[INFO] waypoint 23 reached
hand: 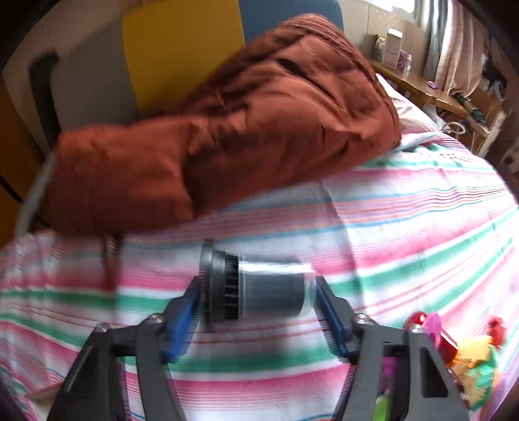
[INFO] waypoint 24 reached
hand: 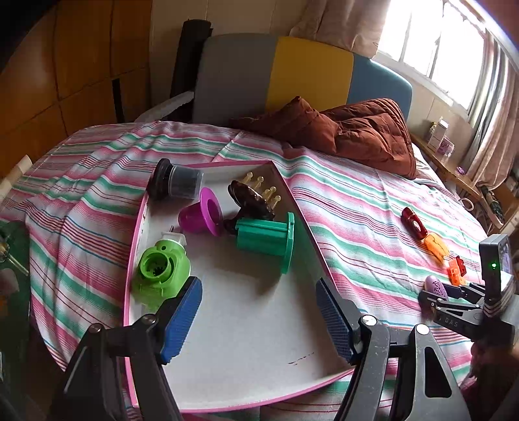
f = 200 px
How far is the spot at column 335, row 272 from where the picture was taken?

8.1 in from the camera.

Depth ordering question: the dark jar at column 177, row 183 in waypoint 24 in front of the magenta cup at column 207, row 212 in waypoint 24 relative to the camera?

no

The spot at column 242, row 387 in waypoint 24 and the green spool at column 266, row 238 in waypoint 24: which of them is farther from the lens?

The green spool at column 266, row 238 in waypoint 24 is further.

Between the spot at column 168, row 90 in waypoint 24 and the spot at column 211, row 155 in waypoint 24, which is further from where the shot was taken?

That's the spot at column 168, row 90 in waypoint 24.

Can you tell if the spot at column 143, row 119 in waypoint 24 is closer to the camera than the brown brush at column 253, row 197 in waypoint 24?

no

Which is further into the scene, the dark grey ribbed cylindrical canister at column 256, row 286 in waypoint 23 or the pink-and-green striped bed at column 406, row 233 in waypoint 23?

The pink-and-green striped bed, it's more distant.

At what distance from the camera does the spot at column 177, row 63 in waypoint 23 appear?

The depth is 16.6 in.

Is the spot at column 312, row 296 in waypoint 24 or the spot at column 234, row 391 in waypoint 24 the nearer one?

It looks like the spot at column 234, row 391 in waypoint 24 is nearer.

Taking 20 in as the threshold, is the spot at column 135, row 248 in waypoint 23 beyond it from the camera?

no

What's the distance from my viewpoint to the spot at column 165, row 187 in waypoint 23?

Depth: 5.8 in.

